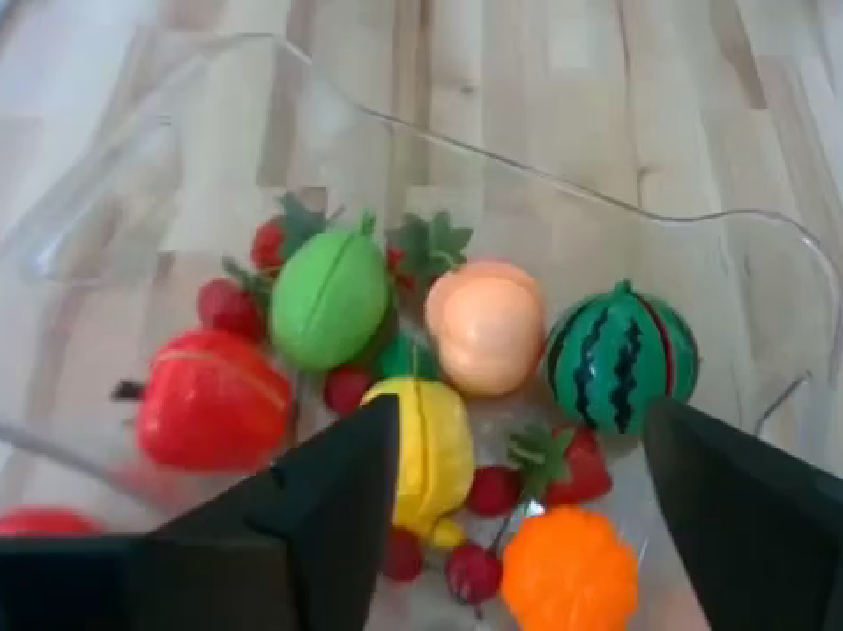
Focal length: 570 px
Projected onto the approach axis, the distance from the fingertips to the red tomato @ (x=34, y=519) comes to 0.08 metres.
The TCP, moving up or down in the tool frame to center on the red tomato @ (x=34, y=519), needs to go 0.09 metres down.
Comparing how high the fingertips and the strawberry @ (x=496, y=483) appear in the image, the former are higher.
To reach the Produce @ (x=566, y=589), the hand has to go right.
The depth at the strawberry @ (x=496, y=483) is 0.24 metres.
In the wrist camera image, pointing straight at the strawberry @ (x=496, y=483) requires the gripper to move down.
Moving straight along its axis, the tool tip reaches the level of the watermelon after 0.11 metres.
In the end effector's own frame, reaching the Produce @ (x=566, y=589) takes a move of 0.02 metres to the right, 0.10 metres down and 0.06 metres forward.
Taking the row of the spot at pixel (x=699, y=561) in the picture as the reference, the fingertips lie above it.
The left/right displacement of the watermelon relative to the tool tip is 0.05 metres to the right.
